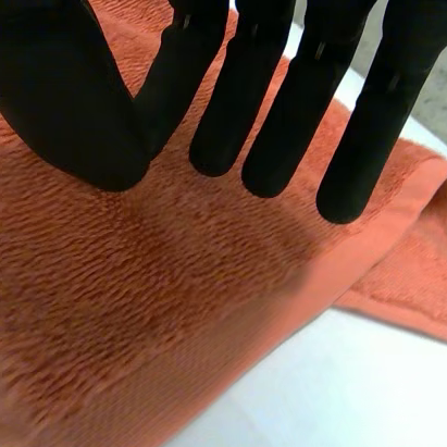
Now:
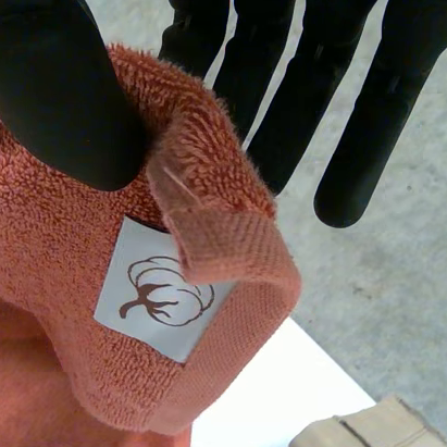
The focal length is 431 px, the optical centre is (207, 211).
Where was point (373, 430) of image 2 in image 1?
out of view
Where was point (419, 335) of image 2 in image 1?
out of view
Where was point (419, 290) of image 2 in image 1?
out of view
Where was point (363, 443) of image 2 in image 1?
out of view
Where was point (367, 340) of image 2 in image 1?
out of view
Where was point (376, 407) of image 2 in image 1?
out of view
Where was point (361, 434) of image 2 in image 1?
out of view
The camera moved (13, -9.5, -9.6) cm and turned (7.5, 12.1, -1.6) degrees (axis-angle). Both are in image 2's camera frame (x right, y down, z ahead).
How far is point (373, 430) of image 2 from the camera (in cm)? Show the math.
Match in image 1: out of view, so can't triangulate
Depth ≈ 30.8 cm
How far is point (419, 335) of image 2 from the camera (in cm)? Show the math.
Match in image 1: out of view, so can't triangulate
Depth ≈ 60.2 cm
